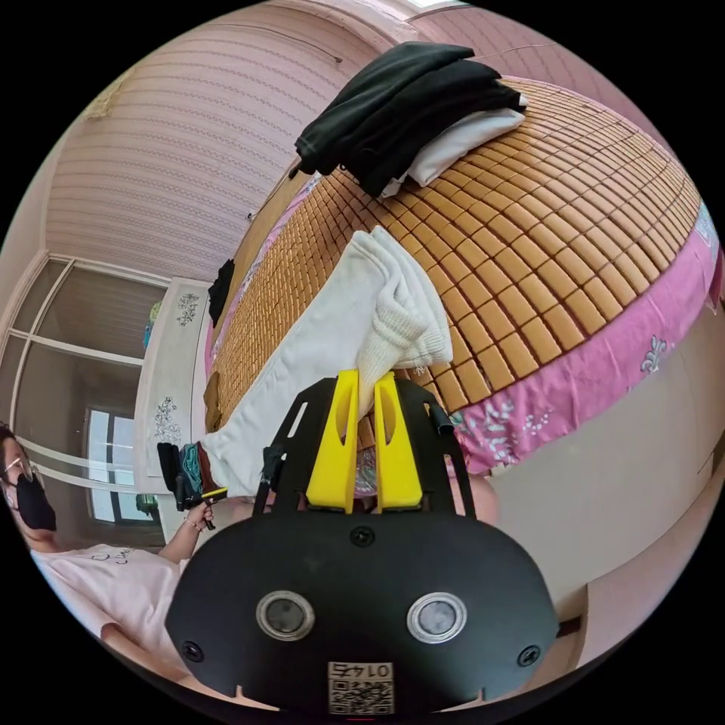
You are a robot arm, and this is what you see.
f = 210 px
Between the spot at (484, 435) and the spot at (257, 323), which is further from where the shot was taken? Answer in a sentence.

Of the two, the spot at (257, 323) and the spot at (484, 435), the farther is the spot at (257, 323).

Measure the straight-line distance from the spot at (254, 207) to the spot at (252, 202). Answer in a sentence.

The spot at (254, 207) and the spot at (252, 202) are 4.9 cm apart.

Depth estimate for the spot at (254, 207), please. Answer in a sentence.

The distance between the lens and the spot at (254, 207) is 120.6 cm.

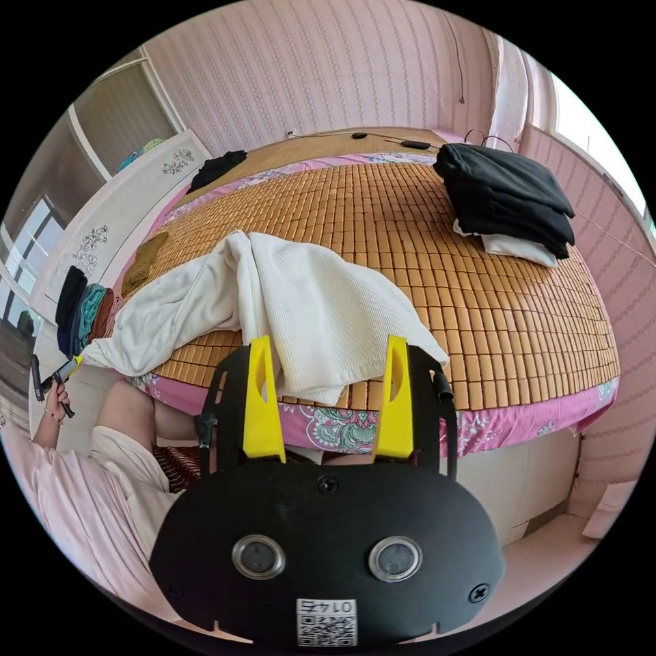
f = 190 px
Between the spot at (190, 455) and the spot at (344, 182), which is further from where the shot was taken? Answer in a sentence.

Of the two, the spot at (344, 182) and the spot at (190, 455), the farther is the spot at (344, 182).

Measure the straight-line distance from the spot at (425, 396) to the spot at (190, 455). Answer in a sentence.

The spot at (425, 396) and the spot at (190, 455) are 49.5 cm apart.

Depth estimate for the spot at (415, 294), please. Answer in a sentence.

The distance between the lens and the spot at (415, 294) is 27.2 cm.

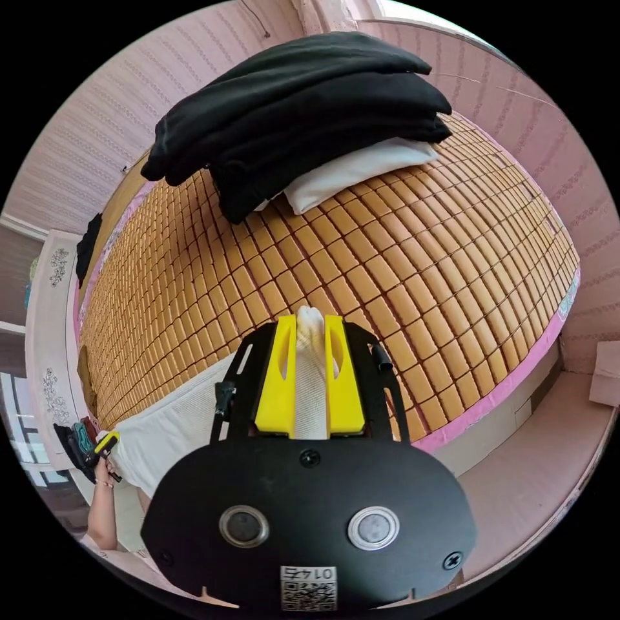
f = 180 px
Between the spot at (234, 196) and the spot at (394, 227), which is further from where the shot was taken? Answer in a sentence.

Of the two, the spot at (394, 227) and the spot at (234, 196), the farther is the spot at (394, 227).

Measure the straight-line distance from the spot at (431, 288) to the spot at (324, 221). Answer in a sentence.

The spot at (431, 288) and the spot at (324, 221) are 13.4 cm apart.

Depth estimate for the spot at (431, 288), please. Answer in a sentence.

The distance between the lens and the spot at (431, 288) is 15.4 cm.

